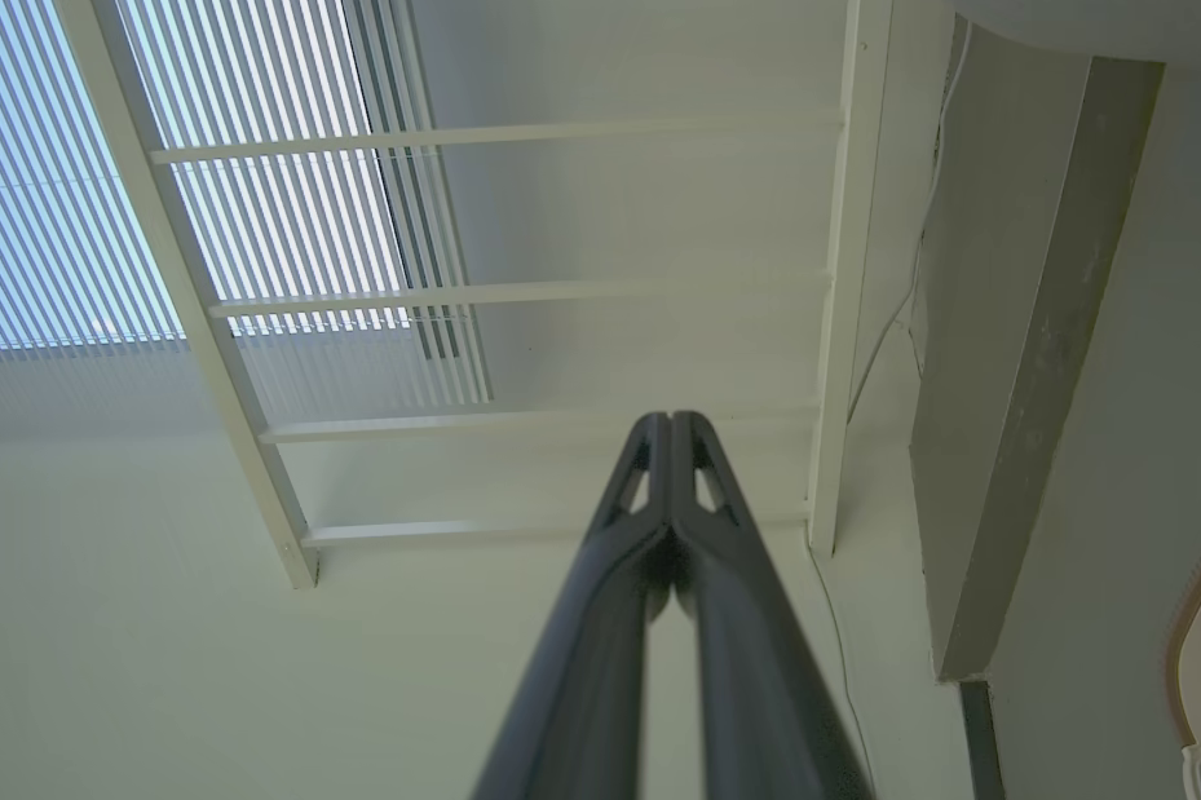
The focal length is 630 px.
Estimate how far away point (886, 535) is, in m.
1.004
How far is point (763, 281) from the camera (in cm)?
81.0
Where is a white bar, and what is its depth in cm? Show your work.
Pixel: (809, 119)
Edges: (150, 154), (841, 117)
Span in the image = sqrt((841 - 150)**2 + (154 - 117)**2) = 692 px
Physical span ~ 80.0 cm
Depth = focal length * physical span / span in the image = 630 * 80.0 / 692 = 72.8 cm
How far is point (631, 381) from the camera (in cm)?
106.8
